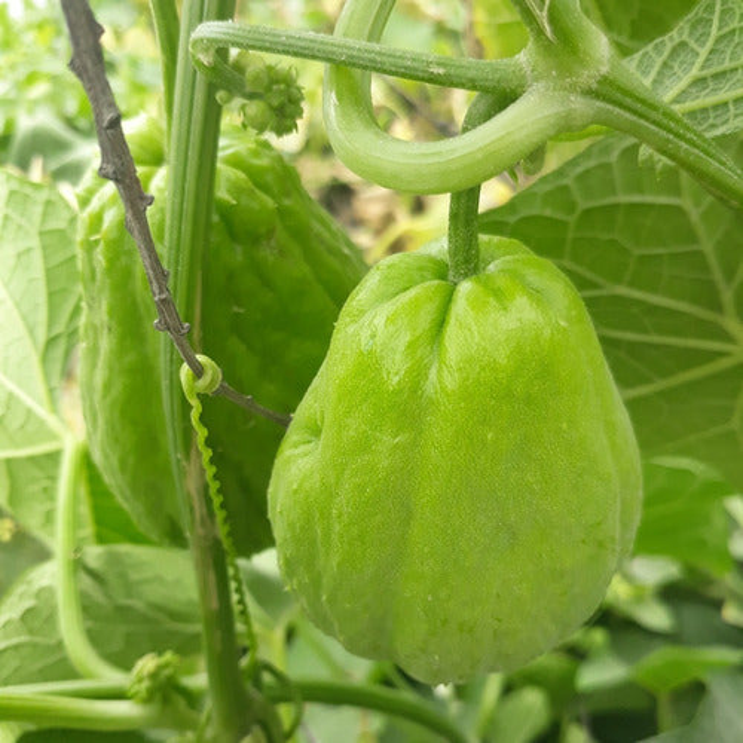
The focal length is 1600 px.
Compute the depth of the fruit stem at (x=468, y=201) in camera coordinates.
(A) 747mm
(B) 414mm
(B)
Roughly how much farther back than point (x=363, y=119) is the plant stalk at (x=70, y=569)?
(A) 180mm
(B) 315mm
(A)
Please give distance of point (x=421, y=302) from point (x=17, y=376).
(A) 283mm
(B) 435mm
(A)
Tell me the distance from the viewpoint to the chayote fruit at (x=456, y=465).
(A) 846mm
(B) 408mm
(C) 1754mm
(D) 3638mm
(B)
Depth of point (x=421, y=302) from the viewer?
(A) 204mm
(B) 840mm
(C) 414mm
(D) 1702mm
(C)
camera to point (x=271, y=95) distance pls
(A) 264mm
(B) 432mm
(B)
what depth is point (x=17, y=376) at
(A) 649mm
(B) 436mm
(A)
